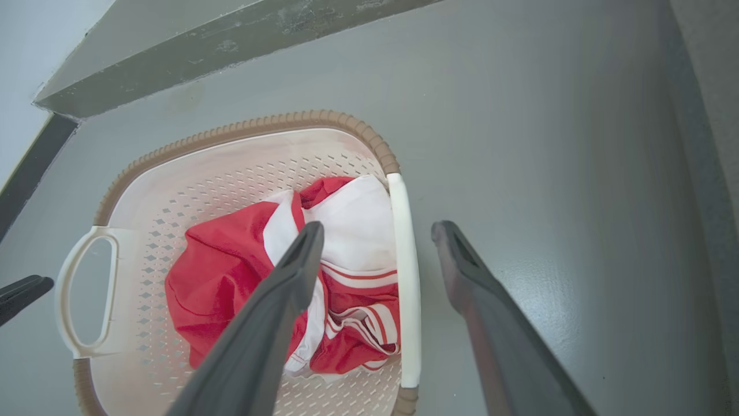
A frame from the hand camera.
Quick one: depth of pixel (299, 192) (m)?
0.287
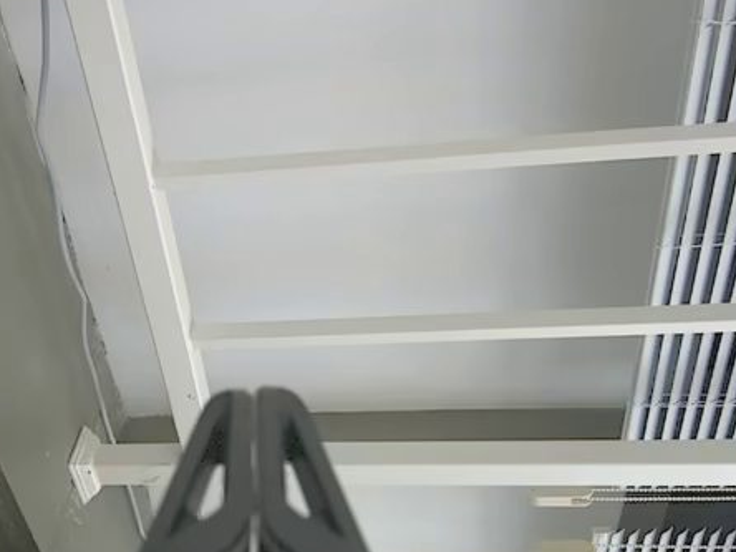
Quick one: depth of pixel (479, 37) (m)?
0.938
